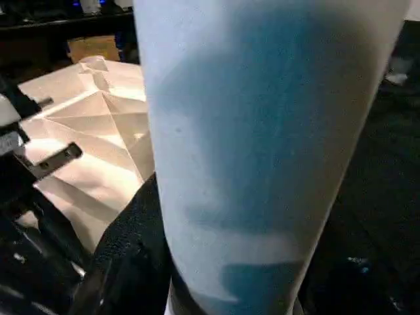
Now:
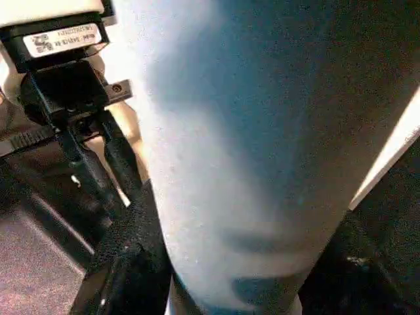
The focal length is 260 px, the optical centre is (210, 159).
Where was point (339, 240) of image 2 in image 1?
on the gripper
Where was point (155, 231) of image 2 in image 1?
on the gripper
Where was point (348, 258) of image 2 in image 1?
on the gripper
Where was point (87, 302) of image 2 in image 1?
on the gripper
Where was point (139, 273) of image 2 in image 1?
on the gripper
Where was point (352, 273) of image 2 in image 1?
on the gripper
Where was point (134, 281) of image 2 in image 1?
on the gripper
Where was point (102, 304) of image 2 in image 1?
on the gripper
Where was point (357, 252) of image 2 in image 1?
on the gripper
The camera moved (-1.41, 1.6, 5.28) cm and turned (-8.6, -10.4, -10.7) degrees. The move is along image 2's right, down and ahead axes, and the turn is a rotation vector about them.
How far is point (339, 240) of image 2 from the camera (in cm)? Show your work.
Same point in image 1: it moves with the camera, so can't triangulate
Depth by eye ≈ 7.0 cm
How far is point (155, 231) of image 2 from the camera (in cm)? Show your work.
Same point in image 1: it moves with the camera, so can't triangulate
Depth by eye ≈ 7.5 cm
